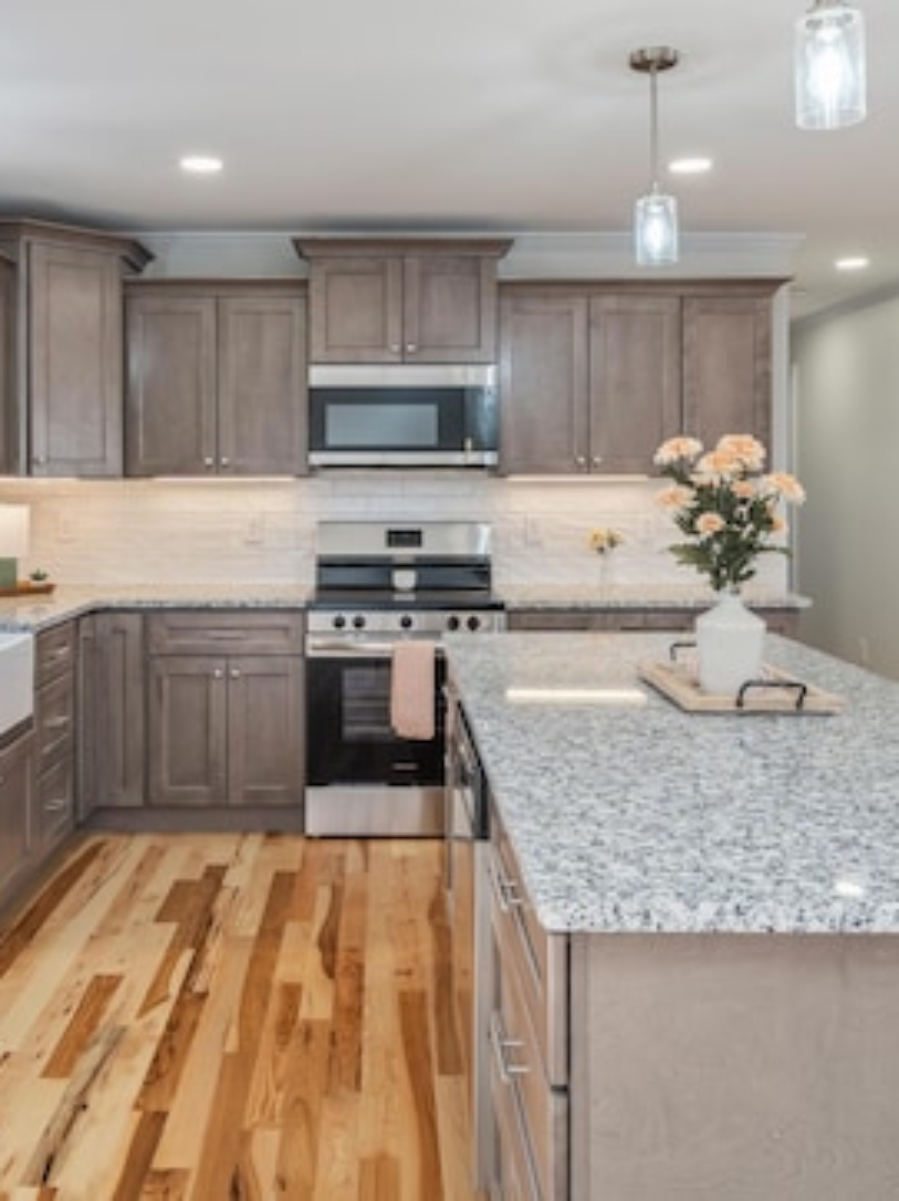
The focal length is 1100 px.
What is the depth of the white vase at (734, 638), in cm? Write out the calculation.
Edges: (730, 592), (730, 697)
Real size ≈ 20.9 cm
Size in the image = 697 - 592 = 105 px
Distance from the camera = focal length · real size / size in the image = 1100 · 20.9 / 105 = 219.0 cm
